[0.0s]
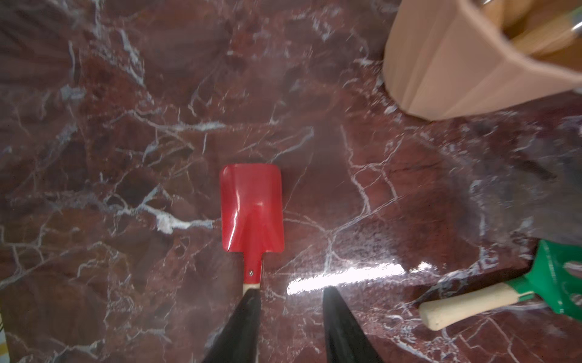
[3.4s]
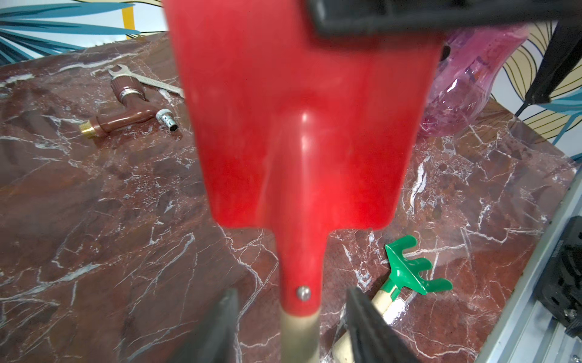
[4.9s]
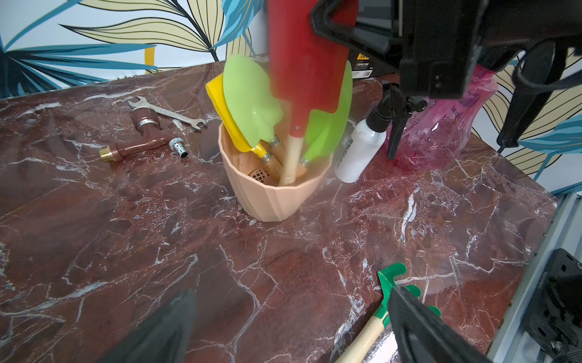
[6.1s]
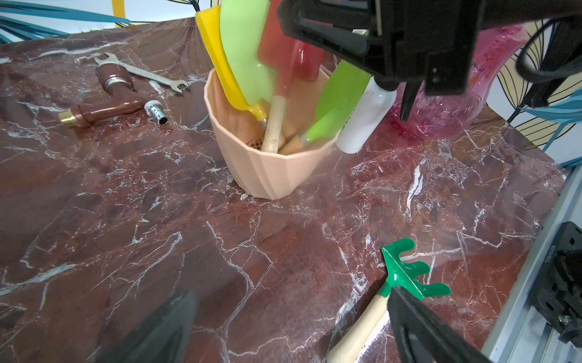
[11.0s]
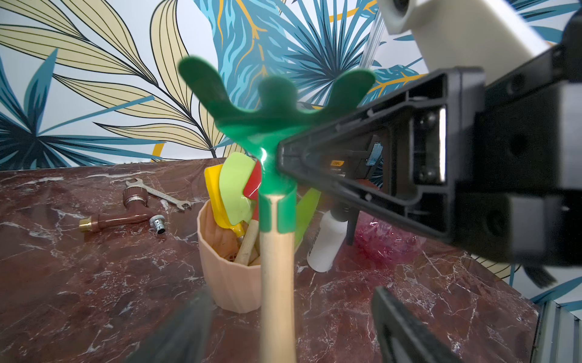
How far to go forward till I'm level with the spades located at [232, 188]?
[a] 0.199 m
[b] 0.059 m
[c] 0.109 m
[a] 0.199 m
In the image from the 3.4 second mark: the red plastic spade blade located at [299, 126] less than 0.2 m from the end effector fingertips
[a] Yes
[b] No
[a] Yes
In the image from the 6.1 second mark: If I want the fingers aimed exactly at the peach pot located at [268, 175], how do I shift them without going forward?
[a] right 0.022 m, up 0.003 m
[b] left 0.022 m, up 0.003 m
[b] left 0.022 m, up 0.003 m
